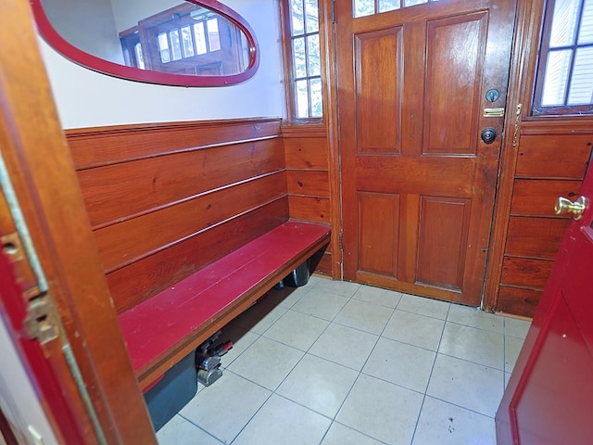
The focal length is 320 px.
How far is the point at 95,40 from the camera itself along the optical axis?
123 cm

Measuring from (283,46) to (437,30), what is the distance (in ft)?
3.20

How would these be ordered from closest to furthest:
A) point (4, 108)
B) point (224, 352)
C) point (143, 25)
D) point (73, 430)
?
point (4, 108) < point (73, 430) < point (143, 25) < point (224, 352)

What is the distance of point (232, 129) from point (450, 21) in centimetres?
129

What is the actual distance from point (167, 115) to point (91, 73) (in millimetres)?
353

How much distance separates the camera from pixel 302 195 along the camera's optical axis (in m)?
2.40

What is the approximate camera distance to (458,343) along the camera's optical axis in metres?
1.73

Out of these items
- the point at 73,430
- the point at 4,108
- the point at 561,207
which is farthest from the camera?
the point at 561,207

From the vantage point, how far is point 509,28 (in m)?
1.54

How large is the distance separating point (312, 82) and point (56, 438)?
213cm

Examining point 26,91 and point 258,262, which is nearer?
point 26,91

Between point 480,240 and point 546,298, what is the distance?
976 mm

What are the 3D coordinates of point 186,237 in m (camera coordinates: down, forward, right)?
(0.08, 1.68, -0.57)

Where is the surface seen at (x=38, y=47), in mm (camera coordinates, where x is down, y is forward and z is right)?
(-223, 411, -329)

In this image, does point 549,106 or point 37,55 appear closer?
point 37,55

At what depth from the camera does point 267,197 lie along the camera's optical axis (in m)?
2.24

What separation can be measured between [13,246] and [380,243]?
2029 millimetres

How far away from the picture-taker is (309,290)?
2.34 meters

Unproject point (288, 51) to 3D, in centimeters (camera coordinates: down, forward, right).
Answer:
(-116, 218, -5)

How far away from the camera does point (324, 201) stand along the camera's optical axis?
231 centimetres

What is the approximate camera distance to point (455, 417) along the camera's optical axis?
1318 millimetres

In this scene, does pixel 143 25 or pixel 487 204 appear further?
pixel 487 204

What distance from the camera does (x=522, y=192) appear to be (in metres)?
1.71
